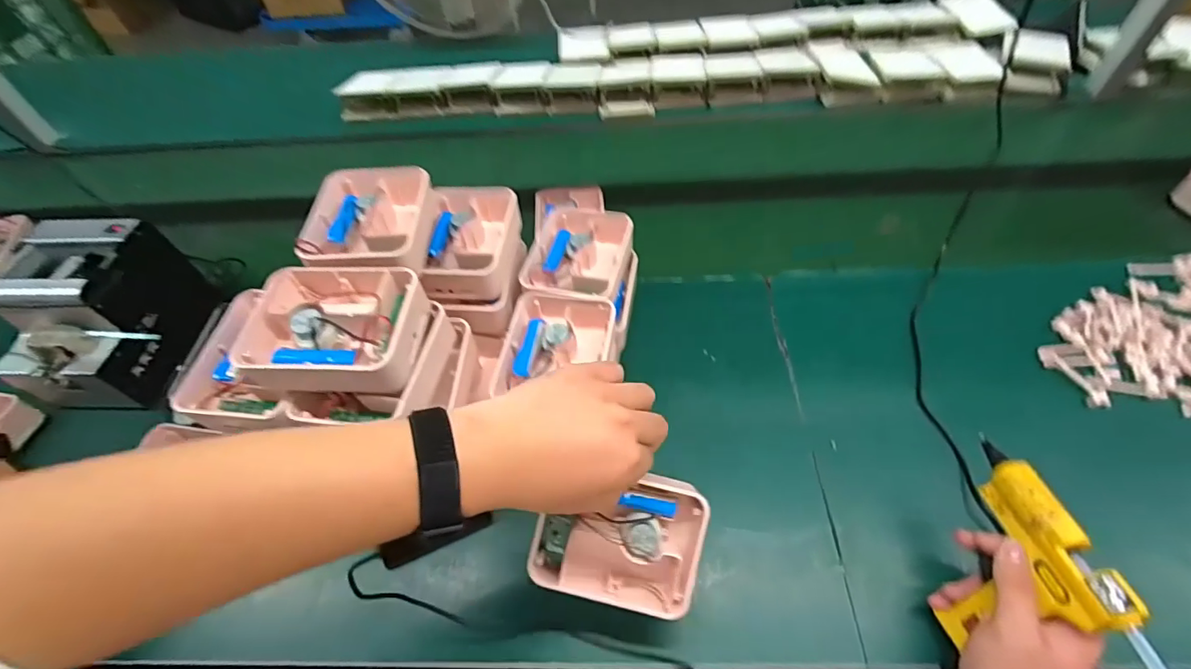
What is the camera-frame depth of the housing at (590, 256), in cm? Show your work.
Edges: (528, 252), (631, 252)
Real span parallel to the image plane: about 11.5 cm
Span in pixels = 631 - 528 = 103 px
Focal length: about 500 px
Depth = focal length * real span / span in pixels = 500 * 11.5 / 103 = 55.8 cm
